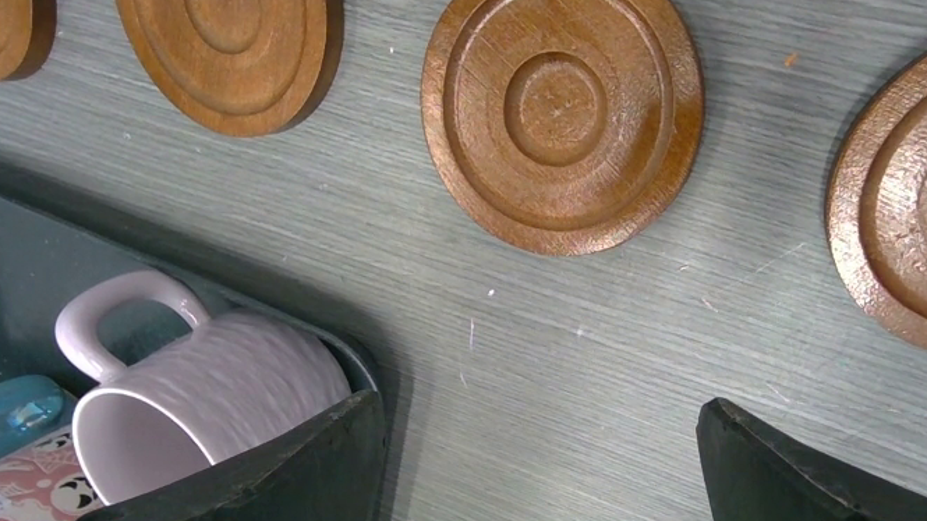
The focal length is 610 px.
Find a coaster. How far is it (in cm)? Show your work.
Location: (561, 89)
Endpoints: (424, 123), (701, 123)
Apparent size = 701 − 424 = 277 px
True size ≈ 10.7 cm
Distance = focal length × true size ÷ apparent size = 610 × 10.7 ÷ 277 = 23.6 cm
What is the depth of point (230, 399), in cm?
26.3
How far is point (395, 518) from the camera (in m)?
0.354
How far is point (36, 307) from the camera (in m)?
0.380
